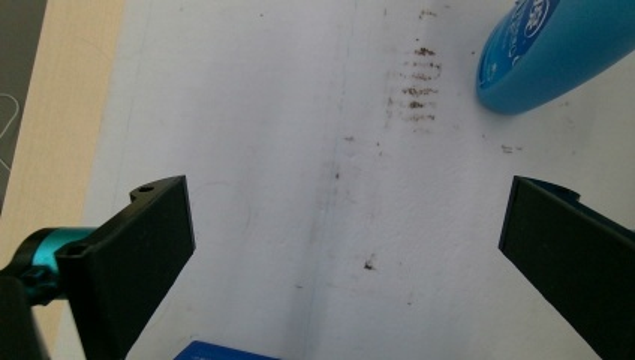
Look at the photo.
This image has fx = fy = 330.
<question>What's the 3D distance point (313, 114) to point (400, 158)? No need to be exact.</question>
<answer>Around 80 mm.</answer>
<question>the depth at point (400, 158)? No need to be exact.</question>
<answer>Around 264 mm.</answer>
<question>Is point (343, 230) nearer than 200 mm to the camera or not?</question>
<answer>No.</answer>
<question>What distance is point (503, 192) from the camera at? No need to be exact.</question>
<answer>Around 258 mm.</answer>
